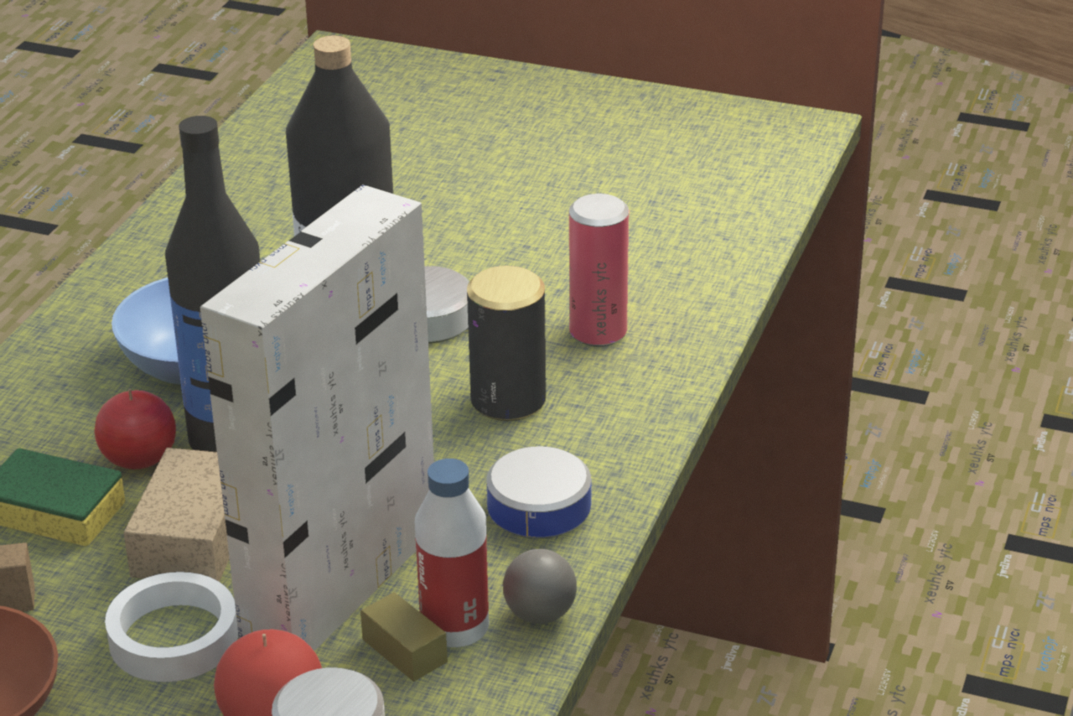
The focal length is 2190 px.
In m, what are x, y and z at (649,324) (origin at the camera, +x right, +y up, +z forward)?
(0.104, 0.030, 2.018)

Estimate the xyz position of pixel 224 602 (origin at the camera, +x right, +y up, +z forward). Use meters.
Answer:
(-0.237, -0.186, 1.666)

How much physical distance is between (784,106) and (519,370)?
642 mm

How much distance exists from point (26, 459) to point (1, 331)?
66.70 inches

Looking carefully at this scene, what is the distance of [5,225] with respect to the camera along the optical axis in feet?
12.163

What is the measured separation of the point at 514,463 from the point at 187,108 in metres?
2.409

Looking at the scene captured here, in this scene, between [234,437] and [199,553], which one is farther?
[199,553]

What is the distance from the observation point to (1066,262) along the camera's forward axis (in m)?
3.572

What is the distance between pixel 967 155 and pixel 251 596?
250.8 centimetres

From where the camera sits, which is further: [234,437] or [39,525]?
[39,525]

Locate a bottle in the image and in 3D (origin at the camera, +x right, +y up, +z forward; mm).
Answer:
(453, 555), at (-61, -145, 1606)

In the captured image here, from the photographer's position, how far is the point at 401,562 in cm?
173.6

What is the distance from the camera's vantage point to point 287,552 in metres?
1.578

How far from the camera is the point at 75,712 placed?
1.603m

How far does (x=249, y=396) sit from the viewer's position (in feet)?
4.944

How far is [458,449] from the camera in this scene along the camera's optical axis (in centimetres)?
186.3

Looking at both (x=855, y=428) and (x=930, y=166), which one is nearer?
(x=855, y=428)

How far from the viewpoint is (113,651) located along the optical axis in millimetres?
1641
